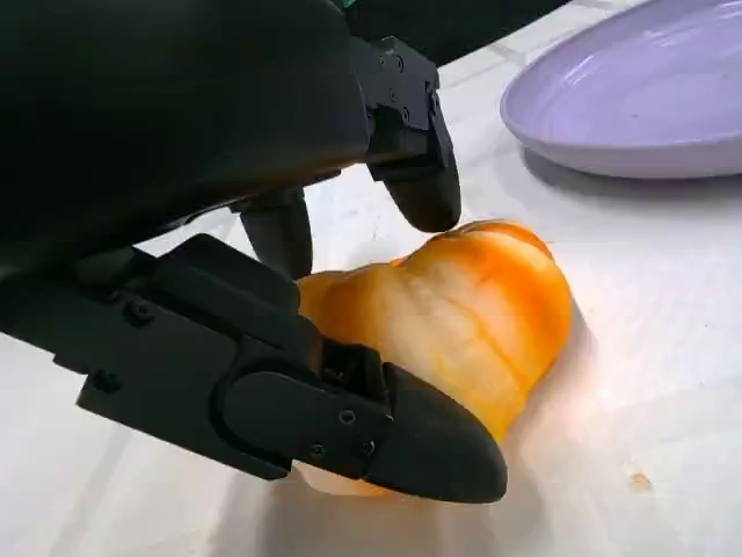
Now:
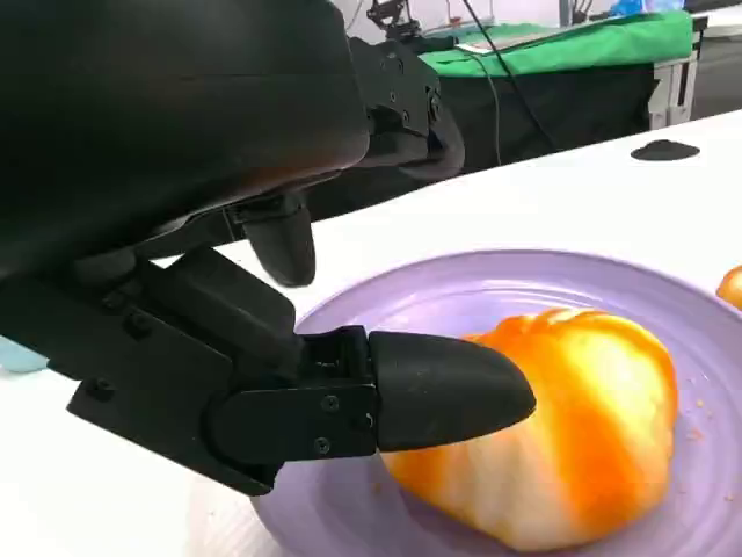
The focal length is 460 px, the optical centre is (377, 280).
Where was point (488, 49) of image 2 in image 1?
out of view
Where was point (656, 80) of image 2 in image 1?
out of view
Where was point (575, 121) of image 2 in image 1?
out of view
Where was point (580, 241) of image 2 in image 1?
out of view
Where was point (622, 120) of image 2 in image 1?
out of view
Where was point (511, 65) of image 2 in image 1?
out of view
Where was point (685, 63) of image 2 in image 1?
out of view
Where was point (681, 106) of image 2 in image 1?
out of view
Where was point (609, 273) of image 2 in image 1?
out of view
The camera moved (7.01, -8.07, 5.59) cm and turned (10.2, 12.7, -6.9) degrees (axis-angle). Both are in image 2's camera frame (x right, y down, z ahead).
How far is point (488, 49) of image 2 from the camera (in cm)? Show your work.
Match in image 1: out of view, so can't triangulate
Estimated depth ≈ 73.0 cm
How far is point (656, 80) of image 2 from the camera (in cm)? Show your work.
Match in image 1: out of view, so can't triangulate
Estimated depth ≈ 72.4 cm
